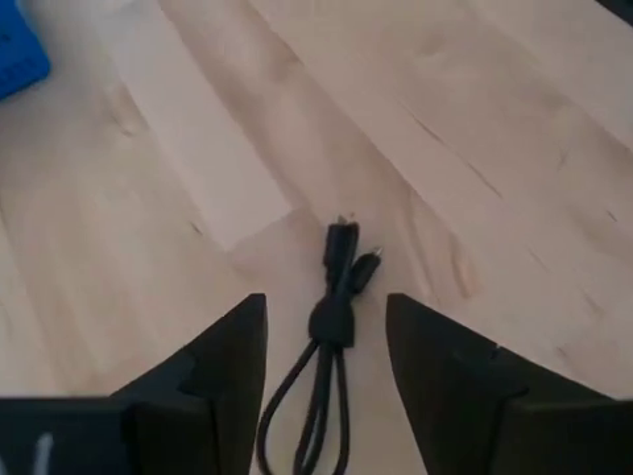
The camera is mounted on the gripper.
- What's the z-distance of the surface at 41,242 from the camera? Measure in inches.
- That's 8.3 in.
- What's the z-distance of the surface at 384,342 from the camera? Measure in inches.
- That's 7.2 in.
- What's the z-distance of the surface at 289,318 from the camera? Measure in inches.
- That's 7.4 in.
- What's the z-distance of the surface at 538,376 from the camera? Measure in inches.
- That's 2.6 in.
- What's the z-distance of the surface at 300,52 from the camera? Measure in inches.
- That's 9.6 in.
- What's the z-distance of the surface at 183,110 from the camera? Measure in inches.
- That's 9.2 in.
